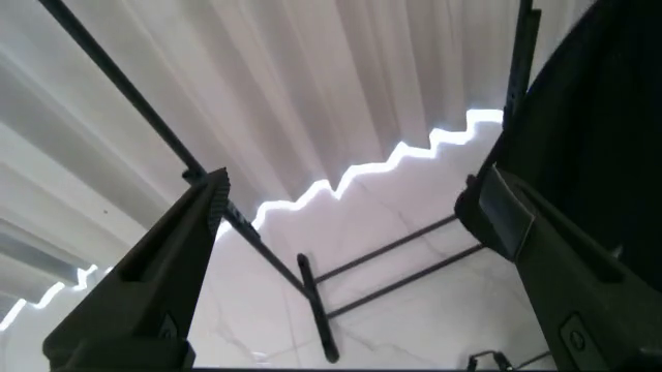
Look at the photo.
1. Is the spot at column 296, row 56 nearer to the camera than the spot at column 319, row 131, or the other way round?
A. the spot at column 296, row 56
B. the spot at column 319, row 131
A
2. Is the spot at column 19, row 319 nearer to the camera than the spot at column 378, row 19, or the other way round?
A. the spot at column 19, row 319
B. the spot at column 378, row 19
B
3. Is the spot at column 423, row 107 nearer to the camera than the spot at column 450, row 339, or the other way round?
A. the spot at column 450, row 339
B. the spot at column 423, row 107
A
4. What distance is there between the spot at column 378, row 19 and the spot at column 19, row 319?
A. 103.3 centimeters
B. 195.2 centimeters
C. 368.9 centimeters
B
